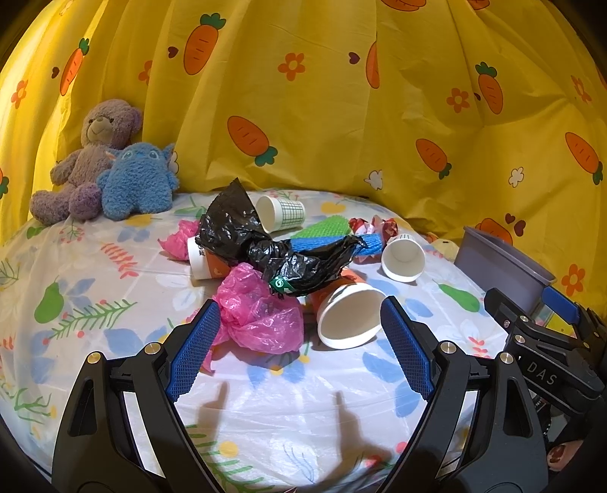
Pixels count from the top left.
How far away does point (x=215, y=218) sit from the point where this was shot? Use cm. Roughly 20.7 cm.
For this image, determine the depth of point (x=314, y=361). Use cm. The camera is 19.3 cm from point (x=314, y=361).
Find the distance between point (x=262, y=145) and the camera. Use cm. Around 57.9 cm.
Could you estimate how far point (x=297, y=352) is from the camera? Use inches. It's 7.9 in away.
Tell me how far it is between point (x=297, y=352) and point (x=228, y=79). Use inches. Approximately 21.7 in.
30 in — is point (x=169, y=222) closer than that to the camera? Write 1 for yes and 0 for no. 1
